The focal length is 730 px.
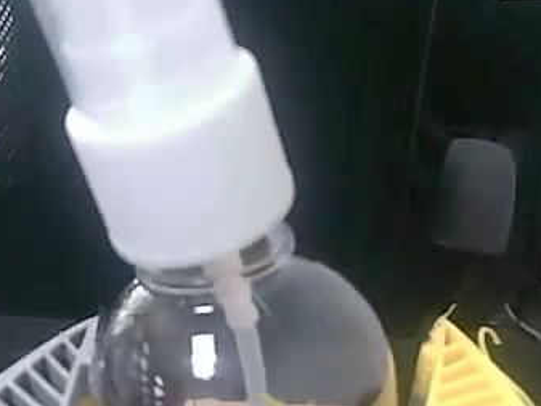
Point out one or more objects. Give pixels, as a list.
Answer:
- clear bottle [230, 353]

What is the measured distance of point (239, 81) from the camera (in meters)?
0.094

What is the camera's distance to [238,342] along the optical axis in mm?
104

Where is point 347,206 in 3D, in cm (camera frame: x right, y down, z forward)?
(4.9, 0.2, 47.6)

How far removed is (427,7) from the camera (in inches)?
16.23

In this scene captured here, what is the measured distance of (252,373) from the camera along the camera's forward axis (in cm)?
10.3

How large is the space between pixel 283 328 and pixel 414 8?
0.340 meters

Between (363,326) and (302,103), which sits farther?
(302,103)

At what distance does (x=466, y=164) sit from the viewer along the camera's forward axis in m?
0.757

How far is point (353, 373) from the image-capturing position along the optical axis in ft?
0.366

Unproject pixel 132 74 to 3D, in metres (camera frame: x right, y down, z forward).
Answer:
(-0.017, -0.016, 0.088)

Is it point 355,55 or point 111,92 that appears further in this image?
point 355,55

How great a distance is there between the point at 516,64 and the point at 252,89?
167.2cm

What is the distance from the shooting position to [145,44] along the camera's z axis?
0.285 ft

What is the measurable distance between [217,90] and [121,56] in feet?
0.042

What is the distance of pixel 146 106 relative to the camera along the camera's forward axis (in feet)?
0.295
